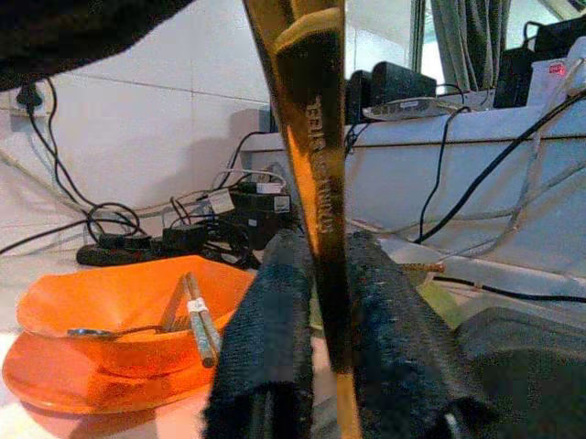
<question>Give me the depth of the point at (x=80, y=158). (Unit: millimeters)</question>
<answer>688 mm.</answer>
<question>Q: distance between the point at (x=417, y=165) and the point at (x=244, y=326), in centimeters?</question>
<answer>51.6 cm.</answer>
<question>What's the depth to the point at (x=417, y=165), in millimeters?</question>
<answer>534 mm.</answer>
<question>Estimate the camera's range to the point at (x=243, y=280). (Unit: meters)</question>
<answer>0.352 m.</answer>
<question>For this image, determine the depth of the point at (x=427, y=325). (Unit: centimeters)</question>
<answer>6.3 cm.</answer>
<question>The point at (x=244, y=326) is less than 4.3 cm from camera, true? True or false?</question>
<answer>False.</answer>
